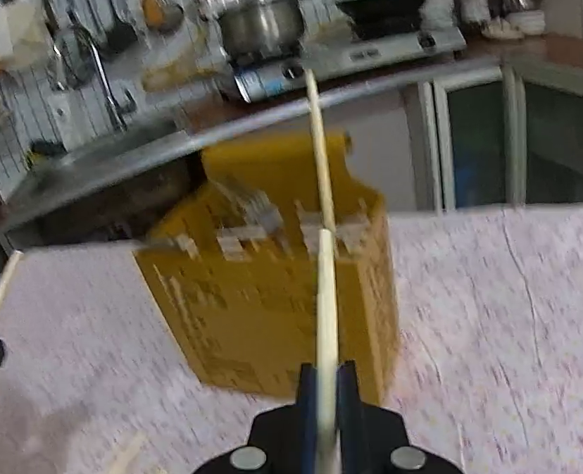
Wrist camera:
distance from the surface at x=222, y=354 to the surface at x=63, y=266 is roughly 40.0 centimetres
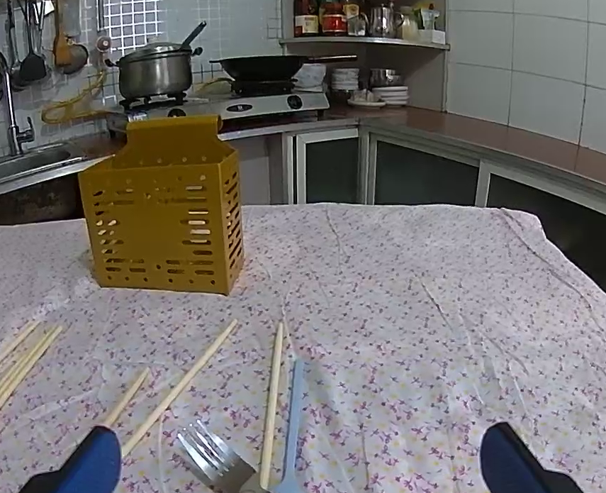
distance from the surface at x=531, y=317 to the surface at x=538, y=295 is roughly 4.7 centimetres
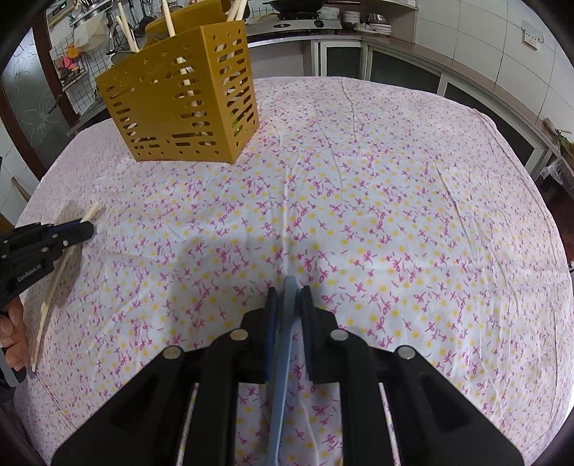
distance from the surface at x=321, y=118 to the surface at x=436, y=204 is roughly 15.6 centimetres
